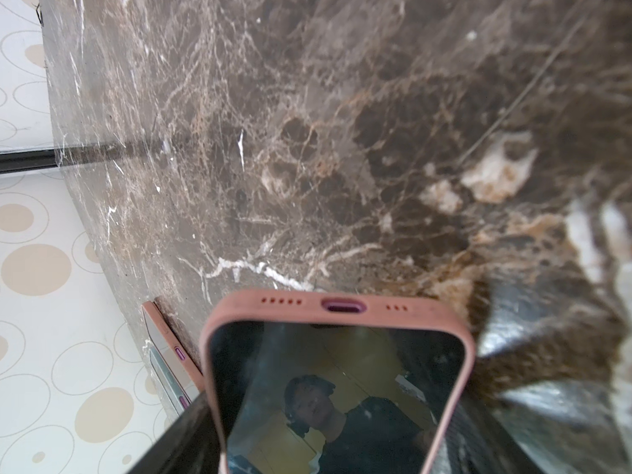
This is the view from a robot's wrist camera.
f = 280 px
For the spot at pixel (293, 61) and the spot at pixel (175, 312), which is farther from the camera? the spot at pixel (175, 312)
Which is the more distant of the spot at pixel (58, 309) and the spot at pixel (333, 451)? the spot at pixel (58, 309)
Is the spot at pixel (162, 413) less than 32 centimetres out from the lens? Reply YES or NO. NO
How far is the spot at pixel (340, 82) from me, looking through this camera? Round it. 9 centimetres
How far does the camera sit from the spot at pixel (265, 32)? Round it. 11 centimetres
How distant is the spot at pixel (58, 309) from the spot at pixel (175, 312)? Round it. 54 centimetres
